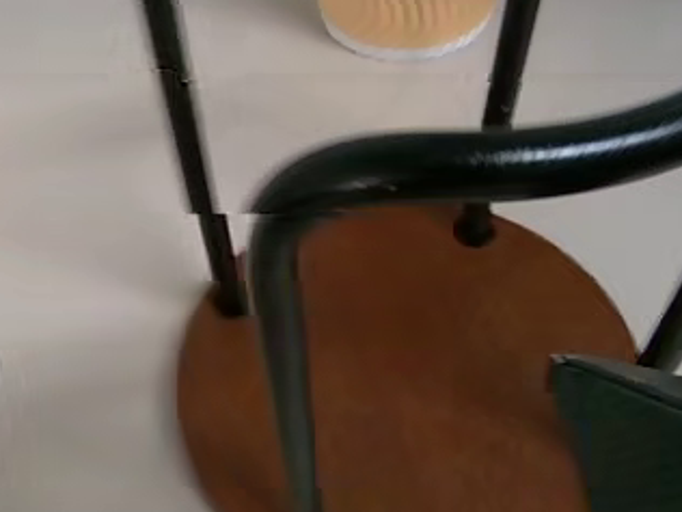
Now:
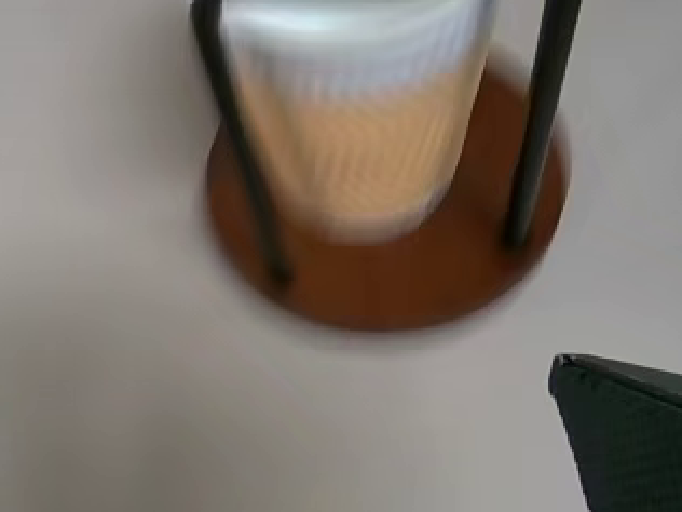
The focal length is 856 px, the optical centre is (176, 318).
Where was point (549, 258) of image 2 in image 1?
hidden
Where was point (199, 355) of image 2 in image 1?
out of view
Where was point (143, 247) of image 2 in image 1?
[79, 490]
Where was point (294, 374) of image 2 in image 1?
out of view
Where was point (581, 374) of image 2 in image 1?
on the gripper
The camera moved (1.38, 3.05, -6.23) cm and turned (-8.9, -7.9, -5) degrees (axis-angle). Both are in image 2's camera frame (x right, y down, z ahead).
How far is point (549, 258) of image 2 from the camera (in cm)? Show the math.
In image 1: hidden, so can't triangulate
Depth ≈ 23.8 cm
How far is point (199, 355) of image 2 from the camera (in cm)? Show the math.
In image 1: out of view, so can't triangulate
Depth ≈ 24.9 cm
